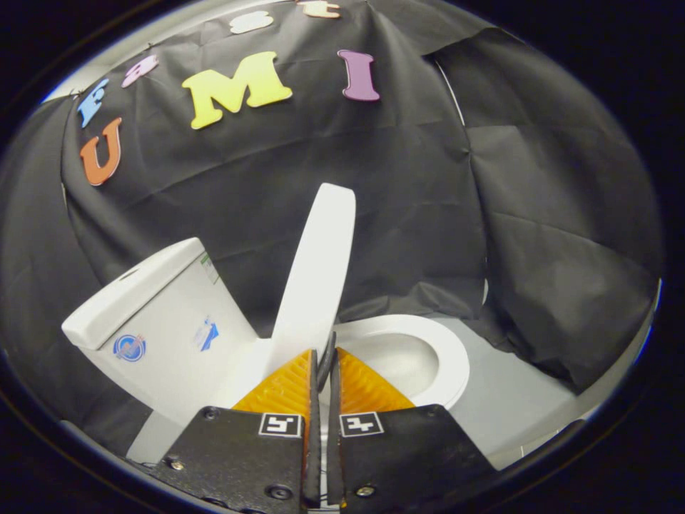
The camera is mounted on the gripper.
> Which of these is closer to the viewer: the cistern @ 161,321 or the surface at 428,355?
Pretty sure it's the cistern @ 161,321.
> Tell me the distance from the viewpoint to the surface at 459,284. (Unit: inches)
Maybe 42.2 in.
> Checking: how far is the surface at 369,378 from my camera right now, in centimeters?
The camera is 10.3 cm from the surface at 369,378.
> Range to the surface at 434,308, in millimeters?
Looks like 1118 mm.
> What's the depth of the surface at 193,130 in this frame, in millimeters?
Depth: 597 mm.
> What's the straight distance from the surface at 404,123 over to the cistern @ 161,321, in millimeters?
My estimate is 1021 mm.
